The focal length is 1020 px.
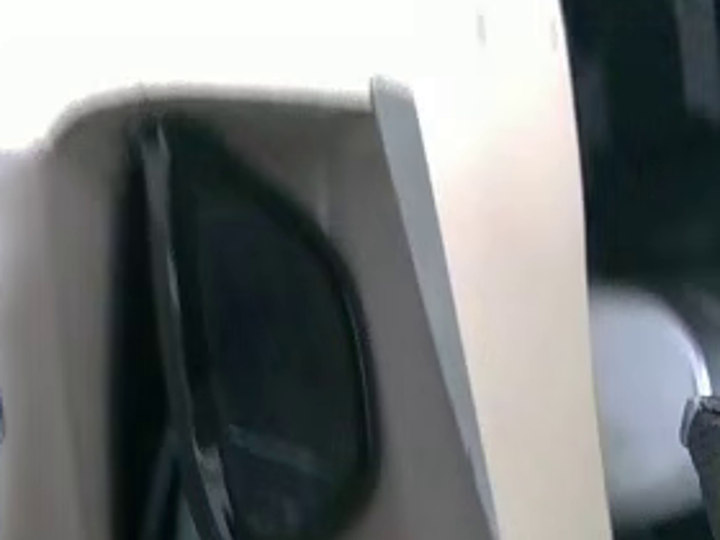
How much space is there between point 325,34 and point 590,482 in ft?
0.333

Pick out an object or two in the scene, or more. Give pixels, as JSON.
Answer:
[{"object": "black sunglasses", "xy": [253, 477]}]

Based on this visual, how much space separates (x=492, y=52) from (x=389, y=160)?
77mm

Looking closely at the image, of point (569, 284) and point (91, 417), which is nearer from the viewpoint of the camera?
point (91, 417)

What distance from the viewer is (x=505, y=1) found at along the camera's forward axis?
22.2cm

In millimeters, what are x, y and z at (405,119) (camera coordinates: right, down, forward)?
(7, -23, 157)

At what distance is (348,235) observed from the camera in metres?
0.151

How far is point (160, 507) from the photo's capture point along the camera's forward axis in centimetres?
14.5

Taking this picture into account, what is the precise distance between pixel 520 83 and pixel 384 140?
0.258ft

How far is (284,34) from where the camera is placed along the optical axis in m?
0.186

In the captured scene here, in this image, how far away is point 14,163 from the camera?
0.149 m

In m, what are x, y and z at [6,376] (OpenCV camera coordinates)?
(-0.050, 0.015, 0.139)

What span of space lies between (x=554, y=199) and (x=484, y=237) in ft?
0.073

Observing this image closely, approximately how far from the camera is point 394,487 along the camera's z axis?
5.92 inches

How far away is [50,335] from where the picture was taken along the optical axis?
0.143 metres

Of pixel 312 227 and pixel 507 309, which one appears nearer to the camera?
pixel 312 227

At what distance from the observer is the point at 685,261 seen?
15.39 inches
